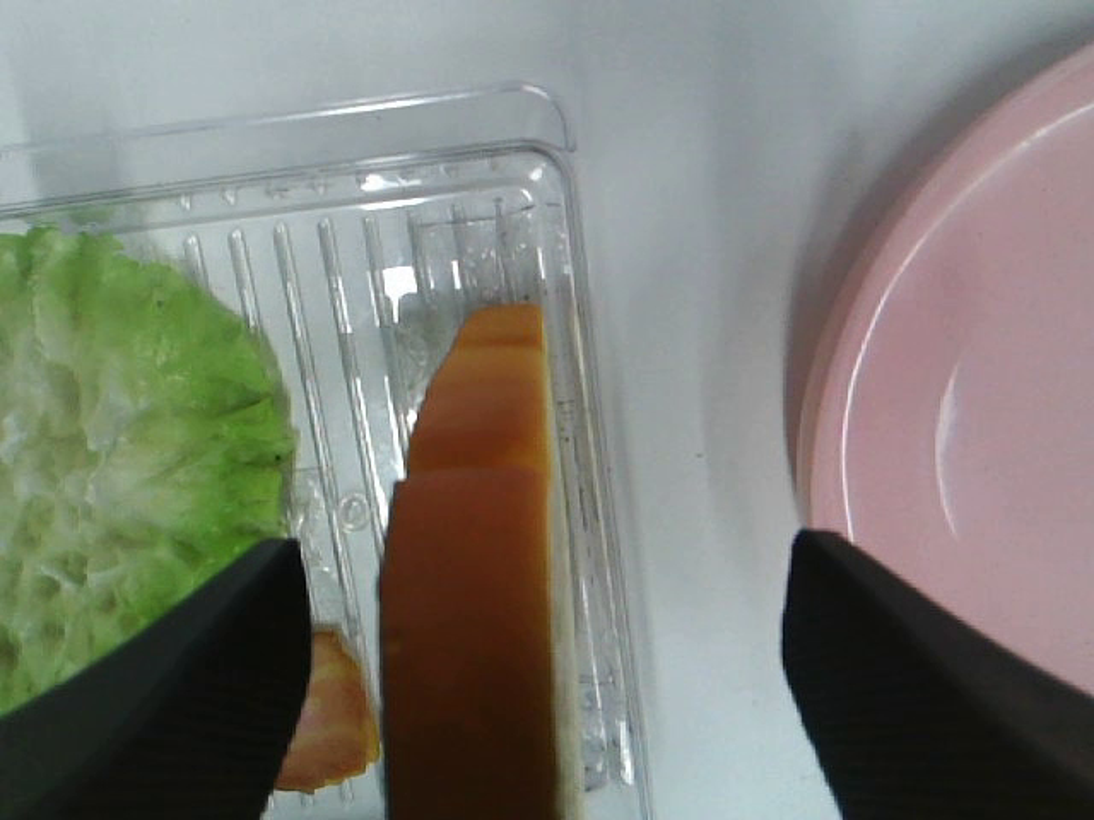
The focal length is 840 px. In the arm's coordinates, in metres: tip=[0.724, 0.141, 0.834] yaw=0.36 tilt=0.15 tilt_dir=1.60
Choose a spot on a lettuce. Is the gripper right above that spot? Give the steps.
Lettuce: pixel (146, 431)
Spot straight below the gripper: (543, 594)
Gap right in the picture ≈ -0.092 m
Gap up in the picture ≈ -0.005 m (measured parallel to the ground, though from here the point appears above the landing spot)
Picture right, in the arm's axes = (cos(yaw), sin(yaw)) = (cos(0.36), sin(0.36)) = (0.936, 0.352)
Picture up, in the arm's axes = (-sin(yaw), cos(yaw)) = (-0.352, 0.936)
Move = gap right · picture right + gap up · picture up = -0.092 · (0.936, 0.352) + (-0.005) · (-0.352, 0.936) = (-0.084, -0.037) m
Target = tip + move = (0.724, 0.141) + (-0.084, -0.037) = (0.640, 0.104) m
Distance to move = √((-0.084)² + (-0.037)²) = 0.092 m
Lined up (within 0.02 m)? 0.092 ≥ 0.02, so no
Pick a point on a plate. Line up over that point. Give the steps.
Plate: pixel (947, 448)
Spot straight below the gripper: (543, 594)
Gap right in the picture ≈ 0.112 m
Gap up in the picture ≈ -0.009 m (measured parallel to the ground, though from here the point appears above the landing spot)
Picture right, in the arm's axes = (cos(yaw), sin(yaw)) = (cos(0.36), sin(0.36)) = (0.936, 0.352)
Picture up, in the arm's axes = (-sin(yaw), cos(yaw)) = (-0.352, 0.936)
Move = gap right · picture right + gap up · picture up = 0.112 · (0.936, 0.352) + (-0.009) · (-0.352, 0.936) = (0.108, 0.031) m
Target = tip + move = (0.724, 0.141) + (0.108, 0.031) = (0.832, 0.172) m
Distance to move = √(0.108² + 0.031²) = 0.112 m
Lined up to begin with (within 0.02 m)? 0.112 ≥ 0.02, so no
